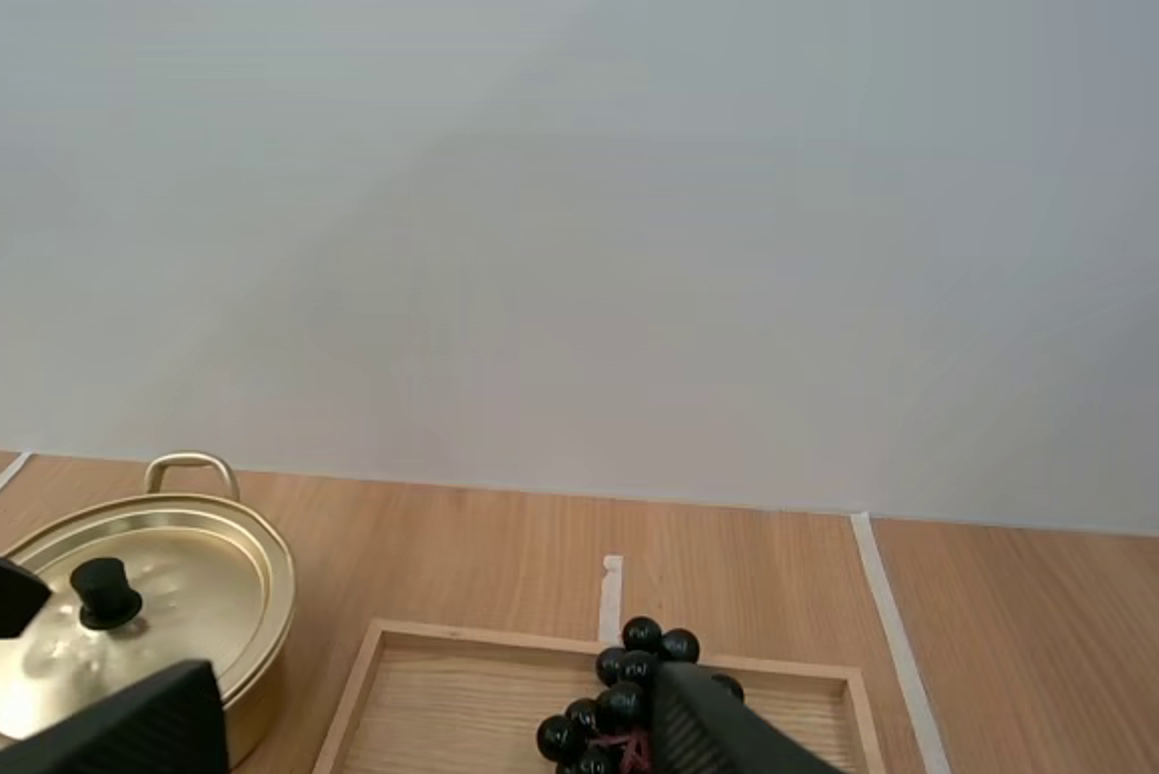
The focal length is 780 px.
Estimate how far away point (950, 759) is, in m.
0.380
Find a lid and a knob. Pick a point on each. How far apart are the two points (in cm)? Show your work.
Lid: pixel (162, 579), depth ≈ 37.9 cm
Knob: pixel (100, 581), depth ≈ 34.4 cm
Difference across the image ≈ 1.2 cm
Depth difference = 37.9 − 34.4 = 3.5 cm
Distance = √(difference across the image² + depth difference²) = √(1.2² + 3.5²) = 3.7 cm
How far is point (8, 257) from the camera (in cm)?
47.9
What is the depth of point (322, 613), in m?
0.463
